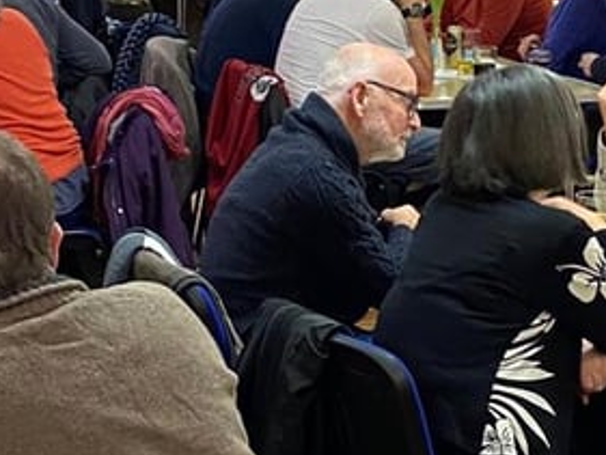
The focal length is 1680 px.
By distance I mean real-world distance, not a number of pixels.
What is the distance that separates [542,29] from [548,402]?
169 inches

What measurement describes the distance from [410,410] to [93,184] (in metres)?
2.45

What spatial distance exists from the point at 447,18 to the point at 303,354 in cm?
473

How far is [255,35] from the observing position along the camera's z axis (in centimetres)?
562

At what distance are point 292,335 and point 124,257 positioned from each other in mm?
311

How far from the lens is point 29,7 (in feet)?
17.6

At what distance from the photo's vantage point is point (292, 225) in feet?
10.6

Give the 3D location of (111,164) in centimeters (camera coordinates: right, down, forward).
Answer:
(-51, -17, 458)

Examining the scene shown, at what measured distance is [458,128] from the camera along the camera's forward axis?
2.93 meters

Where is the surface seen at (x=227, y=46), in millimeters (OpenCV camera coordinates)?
(-251, -606, 5652)

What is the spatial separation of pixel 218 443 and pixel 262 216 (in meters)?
1.19

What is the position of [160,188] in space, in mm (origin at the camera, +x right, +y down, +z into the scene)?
(-382, -105, 4588)

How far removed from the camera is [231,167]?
5.06m

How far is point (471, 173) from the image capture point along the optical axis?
2.89m

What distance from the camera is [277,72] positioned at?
5371mm

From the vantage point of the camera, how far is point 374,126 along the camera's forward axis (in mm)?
3422

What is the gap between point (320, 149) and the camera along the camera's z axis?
3294 mm
